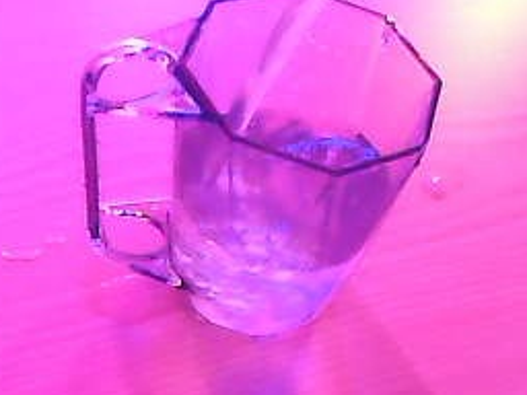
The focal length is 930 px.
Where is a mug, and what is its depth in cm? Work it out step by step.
Position in the image: (287, 173)
Opposite edges: (107, 49), (379, 219)
Span in pixels = sqrt((379 - 107)**2 + (219 - 49)**2) = 321 px
Real span ~ 9.9 cm
Distance = focal length * real span / span in pixels = 930 * 9.9 / 321 = 28.7 cm
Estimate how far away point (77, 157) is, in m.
0.38
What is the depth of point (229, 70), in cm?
30.7
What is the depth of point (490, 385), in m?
0.36
